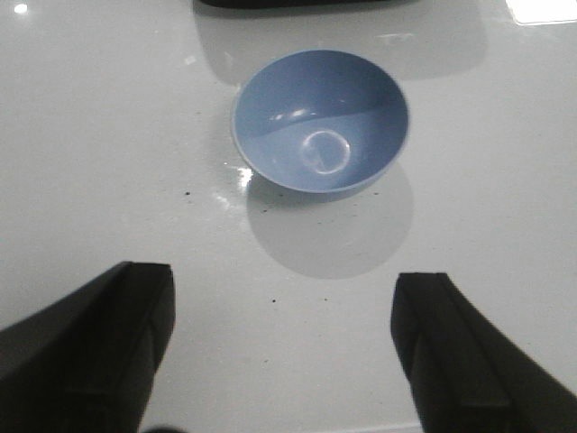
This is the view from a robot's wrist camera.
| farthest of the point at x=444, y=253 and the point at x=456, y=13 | The point at x=456, y=13. |
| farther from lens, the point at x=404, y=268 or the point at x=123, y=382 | The point at x=404, y=268. |
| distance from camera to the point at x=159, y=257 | 342 millimetres. |
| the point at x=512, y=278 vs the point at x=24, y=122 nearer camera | The point at x=512, y=278. |
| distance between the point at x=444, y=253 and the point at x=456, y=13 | 266 millimetres. |
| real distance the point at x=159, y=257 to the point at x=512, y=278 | 265 millimetres. |
